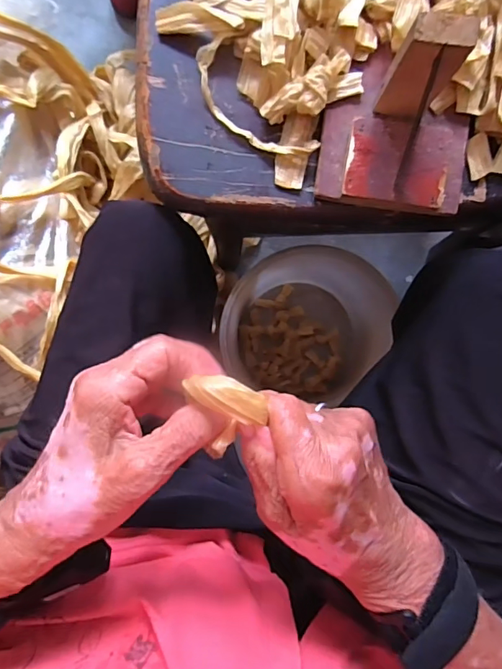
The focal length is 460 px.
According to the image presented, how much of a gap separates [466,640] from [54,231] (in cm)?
62.3

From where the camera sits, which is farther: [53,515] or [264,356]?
[264,356]

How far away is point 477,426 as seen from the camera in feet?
1.059

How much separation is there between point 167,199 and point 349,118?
0.167 meters

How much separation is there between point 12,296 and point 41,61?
13.33 inches

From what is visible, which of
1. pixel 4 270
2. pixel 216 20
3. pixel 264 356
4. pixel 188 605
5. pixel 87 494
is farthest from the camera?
pixel 264 356

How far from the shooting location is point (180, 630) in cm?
25.7

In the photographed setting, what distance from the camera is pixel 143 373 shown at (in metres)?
0.231

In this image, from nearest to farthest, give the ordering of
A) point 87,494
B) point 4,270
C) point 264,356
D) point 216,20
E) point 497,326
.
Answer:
point 87,494
point 497,326
point 216,20
point 4,270
point 264,356

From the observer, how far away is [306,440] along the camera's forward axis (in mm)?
218

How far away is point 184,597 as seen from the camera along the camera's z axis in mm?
277

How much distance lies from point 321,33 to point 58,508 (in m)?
0.396

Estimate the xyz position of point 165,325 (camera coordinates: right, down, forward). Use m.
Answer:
(-0.075, -0.008, 0.405)

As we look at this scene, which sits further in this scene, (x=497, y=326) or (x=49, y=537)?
(x=497, y=326)

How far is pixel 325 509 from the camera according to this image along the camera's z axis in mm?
205

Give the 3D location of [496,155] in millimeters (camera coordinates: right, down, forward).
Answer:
(207, -151, 395)

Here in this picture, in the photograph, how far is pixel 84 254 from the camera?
0.408 metres

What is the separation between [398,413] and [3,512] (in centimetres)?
27.3

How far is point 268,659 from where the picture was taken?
25.4 cm

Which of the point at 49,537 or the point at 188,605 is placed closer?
the point at 49,537

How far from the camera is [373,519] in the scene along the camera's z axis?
0.229m

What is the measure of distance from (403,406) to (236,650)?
0.201m

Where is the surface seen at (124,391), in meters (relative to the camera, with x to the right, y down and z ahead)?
(-0.061, 0.028, 0.221)
